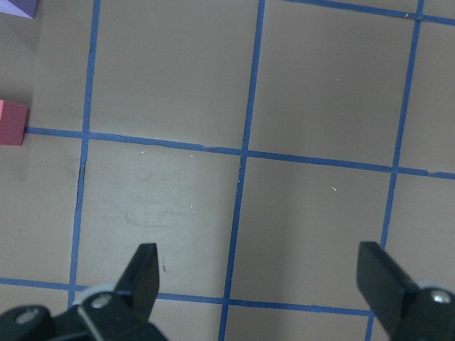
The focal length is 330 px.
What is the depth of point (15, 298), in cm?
51.2
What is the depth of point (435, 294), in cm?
9.9
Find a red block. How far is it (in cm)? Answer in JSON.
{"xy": [12, 123], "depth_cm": 46.5}
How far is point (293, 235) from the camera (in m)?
0.525
